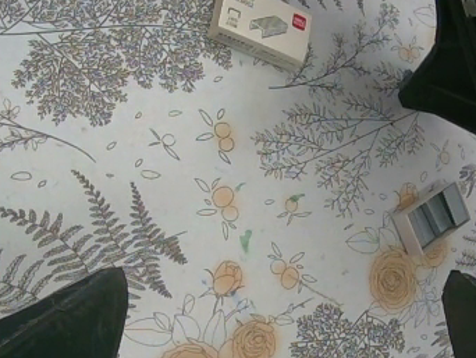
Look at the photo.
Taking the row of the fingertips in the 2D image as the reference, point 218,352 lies below it.
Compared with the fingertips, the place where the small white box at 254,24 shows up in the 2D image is higher.
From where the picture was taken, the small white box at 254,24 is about 11.7 in away.
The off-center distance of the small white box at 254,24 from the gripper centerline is 0.8 in left.
